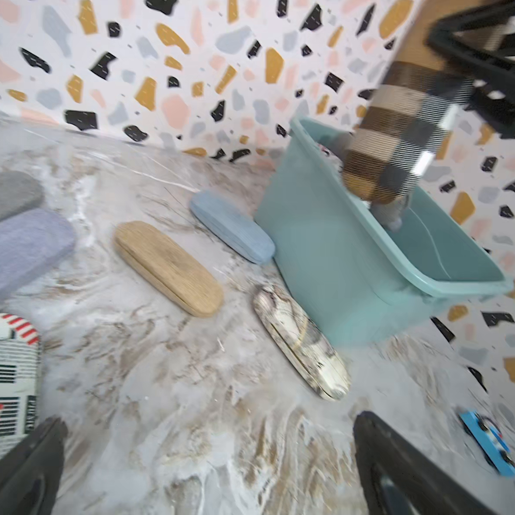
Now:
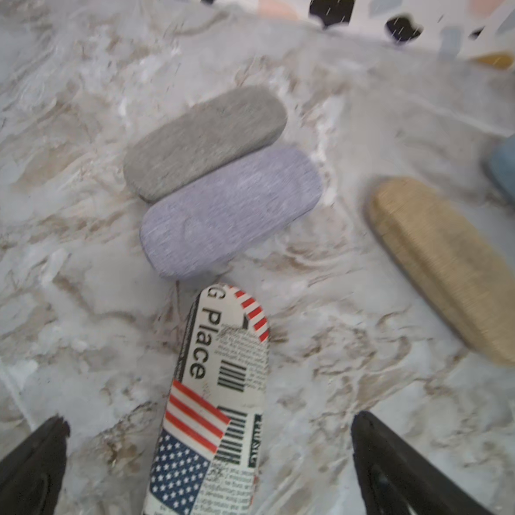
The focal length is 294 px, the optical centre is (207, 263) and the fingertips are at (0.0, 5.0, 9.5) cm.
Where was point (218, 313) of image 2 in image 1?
out of view
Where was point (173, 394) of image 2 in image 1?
out of view
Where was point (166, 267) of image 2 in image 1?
out of view
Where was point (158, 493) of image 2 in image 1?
out of view
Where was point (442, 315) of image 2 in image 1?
[170, 299]
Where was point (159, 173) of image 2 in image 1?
out of view
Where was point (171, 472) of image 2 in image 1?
out of view
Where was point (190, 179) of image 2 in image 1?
out of view
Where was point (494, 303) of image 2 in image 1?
[189, 282]
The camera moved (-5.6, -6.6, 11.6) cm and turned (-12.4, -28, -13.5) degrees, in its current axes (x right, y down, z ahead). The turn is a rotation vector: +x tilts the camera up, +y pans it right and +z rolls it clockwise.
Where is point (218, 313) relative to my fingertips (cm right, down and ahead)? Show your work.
Same point in image 1: out of view, so can't triangulate
Estimated depth ≈ 19.0 cm
Right of the camera ≈ 0.7 cm
Down from the camera ≈ 3.0 cm
Offset = (right, down, depth) - fingertips = (0.7, 3.0, 19.0) - (0.0, 5.0, 9.5) = (0.7, -2.0, 9.5) cm
Between the fingers? no
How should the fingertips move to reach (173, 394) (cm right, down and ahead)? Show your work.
Same point in image 1: out of view, so can't triangulate
Estimated depth ≈ 17.0 cm
Right of the camera ≈ -2.0 cm
Down from the camera ≈ 7.1 cm
Offset = (right, down, depth) - fingertips = (-2.0, 7.1, 17.0) - (0.0, 5.0, 9.5) = (-2.0, 2.1, 7.5) cm
Between the fingers? no
